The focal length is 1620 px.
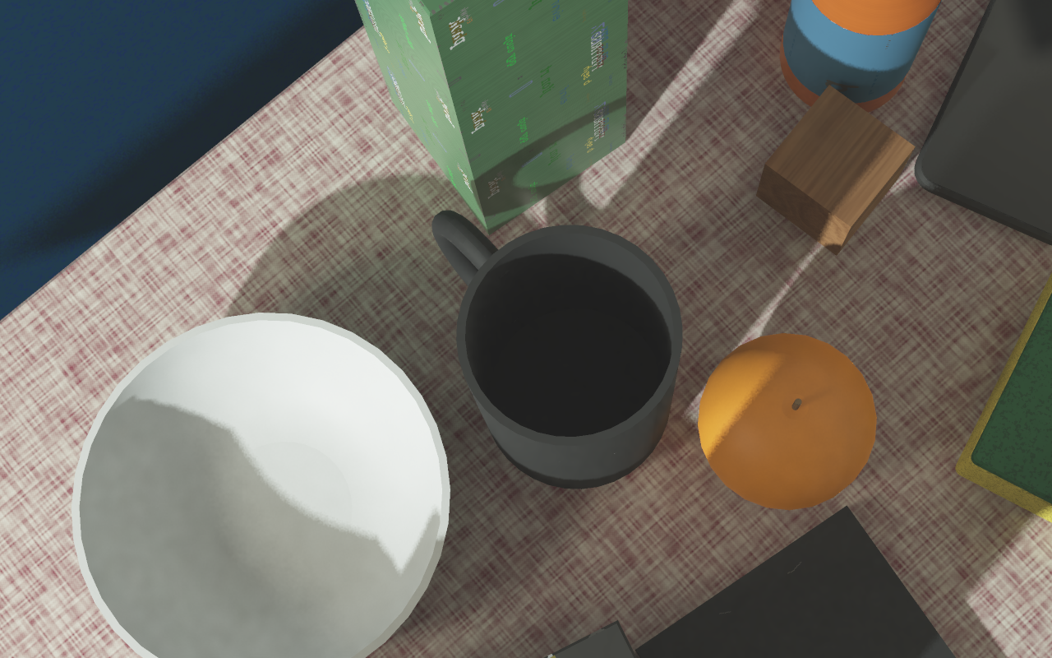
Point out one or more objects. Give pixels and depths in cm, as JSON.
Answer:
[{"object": "bowl", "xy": [260, 494], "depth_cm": 64.4}, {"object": "block", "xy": [833, 169], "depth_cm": 62.3}]

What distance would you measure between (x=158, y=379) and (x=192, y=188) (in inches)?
3.69

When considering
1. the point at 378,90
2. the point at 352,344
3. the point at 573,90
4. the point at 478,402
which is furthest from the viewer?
the point at 378,90

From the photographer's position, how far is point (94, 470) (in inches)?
24.22

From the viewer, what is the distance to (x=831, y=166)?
62.3 cm

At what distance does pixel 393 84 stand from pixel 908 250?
0.714 feet

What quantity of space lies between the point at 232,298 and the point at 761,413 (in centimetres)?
22.6

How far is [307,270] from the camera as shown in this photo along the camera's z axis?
0.668 meters

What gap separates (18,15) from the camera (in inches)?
40.27

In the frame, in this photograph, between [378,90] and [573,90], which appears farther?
[378,90]

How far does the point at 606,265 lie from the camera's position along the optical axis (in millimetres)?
579

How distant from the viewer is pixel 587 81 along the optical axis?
579mm

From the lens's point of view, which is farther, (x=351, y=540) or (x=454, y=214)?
(x=351, y=540)

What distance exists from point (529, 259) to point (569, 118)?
2.54 inches

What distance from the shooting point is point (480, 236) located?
0.566m

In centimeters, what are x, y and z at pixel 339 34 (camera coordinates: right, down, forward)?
(-15.7, -24.8, 136.4)

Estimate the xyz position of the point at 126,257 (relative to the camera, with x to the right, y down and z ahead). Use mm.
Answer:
(-166, -30, 674)

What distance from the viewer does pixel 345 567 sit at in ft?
2.085
